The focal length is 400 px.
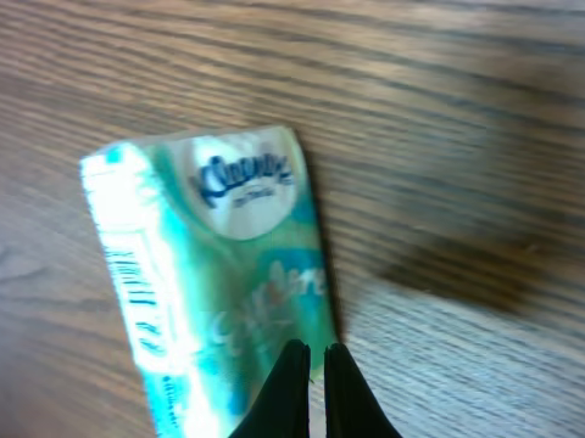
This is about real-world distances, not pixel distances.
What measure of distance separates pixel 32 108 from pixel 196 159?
0.138m

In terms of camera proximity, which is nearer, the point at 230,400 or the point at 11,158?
the point at 230,400

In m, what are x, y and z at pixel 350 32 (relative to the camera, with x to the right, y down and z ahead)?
(0.015, -0.048, 0.100)

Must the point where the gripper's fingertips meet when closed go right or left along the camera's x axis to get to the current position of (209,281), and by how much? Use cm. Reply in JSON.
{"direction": "left", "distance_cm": 2.5}

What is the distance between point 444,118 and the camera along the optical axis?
9.4cm

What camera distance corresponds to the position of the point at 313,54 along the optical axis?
0.351ft

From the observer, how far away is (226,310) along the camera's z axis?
0.087 meters

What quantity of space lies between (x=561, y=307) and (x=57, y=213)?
0.659 feet

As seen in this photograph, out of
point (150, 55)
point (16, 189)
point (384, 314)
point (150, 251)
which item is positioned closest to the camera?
point (150, 251)

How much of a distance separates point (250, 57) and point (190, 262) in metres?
0.067

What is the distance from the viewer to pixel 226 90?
125 mm

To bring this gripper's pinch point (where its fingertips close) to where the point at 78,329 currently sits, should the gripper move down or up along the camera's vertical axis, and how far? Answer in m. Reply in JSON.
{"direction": "down", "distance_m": 0.021}

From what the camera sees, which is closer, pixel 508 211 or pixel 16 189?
pixel 508 211

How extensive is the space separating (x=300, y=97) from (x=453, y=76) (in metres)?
0.042

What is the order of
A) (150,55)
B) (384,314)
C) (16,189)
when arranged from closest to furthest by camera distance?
1. (384,314)
2. (150,55)
3. (16,189)

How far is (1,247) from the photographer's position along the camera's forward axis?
227 mm

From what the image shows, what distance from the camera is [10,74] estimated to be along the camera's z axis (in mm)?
182

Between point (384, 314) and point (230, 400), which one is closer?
point (230, 400)

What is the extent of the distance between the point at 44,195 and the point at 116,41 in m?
0.088

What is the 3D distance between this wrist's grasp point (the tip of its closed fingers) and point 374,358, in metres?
0.033

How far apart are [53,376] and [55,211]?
0.354ft

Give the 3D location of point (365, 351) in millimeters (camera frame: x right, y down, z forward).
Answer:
(23, 41, 122)

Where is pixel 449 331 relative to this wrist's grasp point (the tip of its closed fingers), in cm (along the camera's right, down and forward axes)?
(3.5, -0.3, 1.2)

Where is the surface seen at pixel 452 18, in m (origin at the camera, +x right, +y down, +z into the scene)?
(0.037, -0.046, 0.087)

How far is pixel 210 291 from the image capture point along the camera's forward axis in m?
0.085

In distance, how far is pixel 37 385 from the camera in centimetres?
25.1

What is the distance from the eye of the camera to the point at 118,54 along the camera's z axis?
145 millimetres
